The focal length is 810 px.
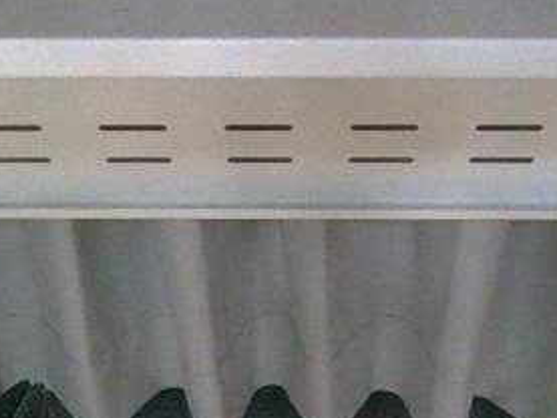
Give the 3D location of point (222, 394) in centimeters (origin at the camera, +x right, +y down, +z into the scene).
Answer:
(-5.4, 17.8, 76.7)

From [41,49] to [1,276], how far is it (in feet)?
1.239

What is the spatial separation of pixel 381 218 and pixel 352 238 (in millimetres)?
65

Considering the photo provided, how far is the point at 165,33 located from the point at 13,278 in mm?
404

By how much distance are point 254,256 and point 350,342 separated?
0.129 meters

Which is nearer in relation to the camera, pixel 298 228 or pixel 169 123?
pixel 169 123

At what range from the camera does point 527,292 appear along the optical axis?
744mm

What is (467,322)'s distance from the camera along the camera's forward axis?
0.698 meters

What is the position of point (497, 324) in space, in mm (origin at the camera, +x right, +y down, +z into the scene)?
(212, 112, 772)

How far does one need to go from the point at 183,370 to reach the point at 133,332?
0.199ft

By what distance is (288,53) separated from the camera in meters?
0.377

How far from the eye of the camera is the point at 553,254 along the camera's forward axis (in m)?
0.710

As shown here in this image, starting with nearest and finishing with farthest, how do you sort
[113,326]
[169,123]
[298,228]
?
[169,123], [298,228], [113,326]

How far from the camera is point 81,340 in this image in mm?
713

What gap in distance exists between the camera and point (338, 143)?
584mm

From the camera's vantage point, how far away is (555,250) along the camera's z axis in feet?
2.316

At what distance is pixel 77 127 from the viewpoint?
582mm

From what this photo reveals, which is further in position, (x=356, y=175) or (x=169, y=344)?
(x=169, y=344)

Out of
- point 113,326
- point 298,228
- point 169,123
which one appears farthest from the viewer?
point 113,326

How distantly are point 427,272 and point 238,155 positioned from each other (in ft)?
0.701

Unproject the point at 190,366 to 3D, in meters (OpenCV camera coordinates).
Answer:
(-0.081, 0.145, 0.738)

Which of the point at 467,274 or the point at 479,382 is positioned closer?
the point at 467,274

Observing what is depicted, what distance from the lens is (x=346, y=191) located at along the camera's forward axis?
0.621m
